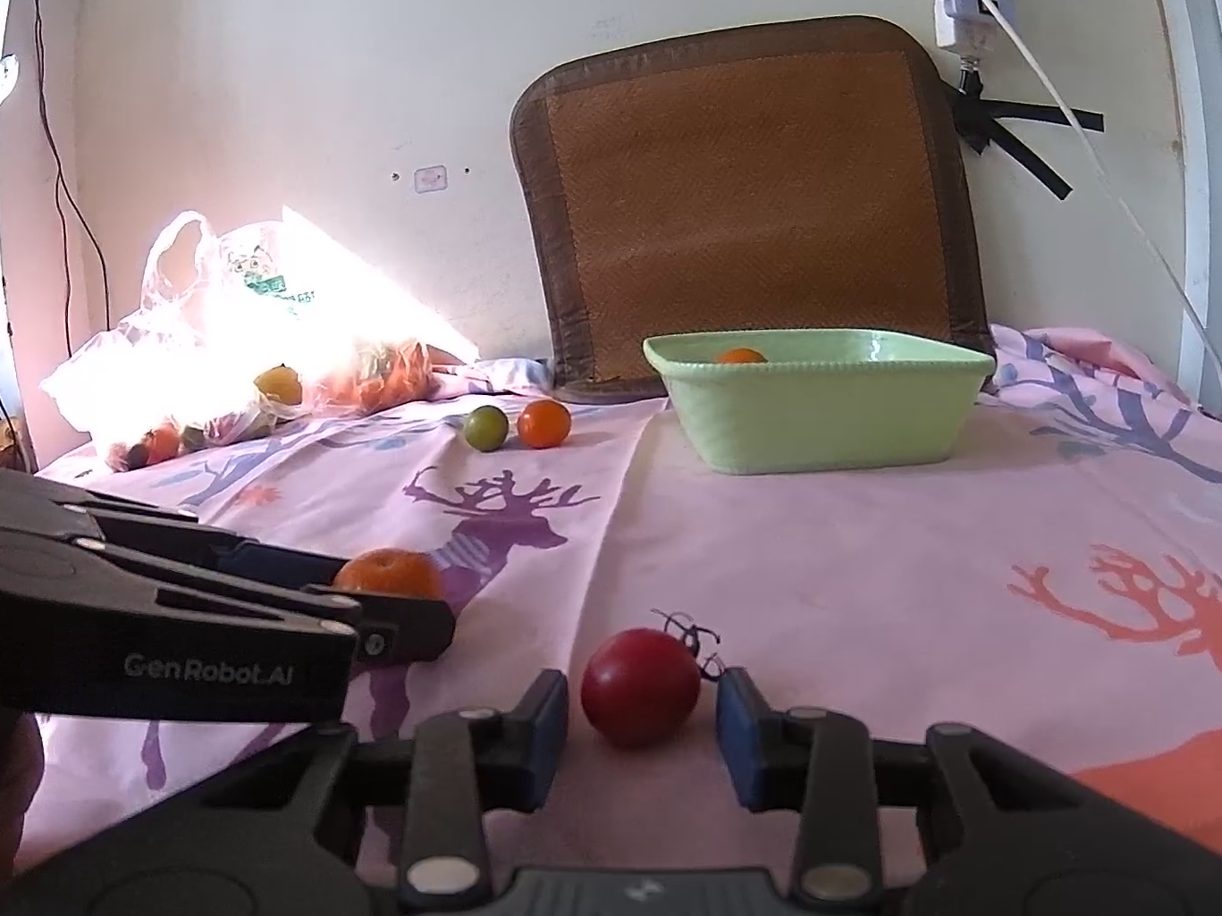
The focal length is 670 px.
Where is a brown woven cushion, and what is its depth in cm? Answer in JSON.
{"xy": [751, 178], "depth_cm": 49.6}
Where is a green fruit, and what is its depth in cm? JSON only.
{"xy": [487, 424], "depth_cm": 37.6}
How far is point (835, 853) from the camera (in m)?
0.060
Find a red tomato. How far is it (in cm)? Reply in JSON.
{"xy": [642, 678], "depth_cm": 13.3}
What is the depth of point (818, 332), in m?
0.426
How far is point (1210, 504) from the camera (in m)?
0.234
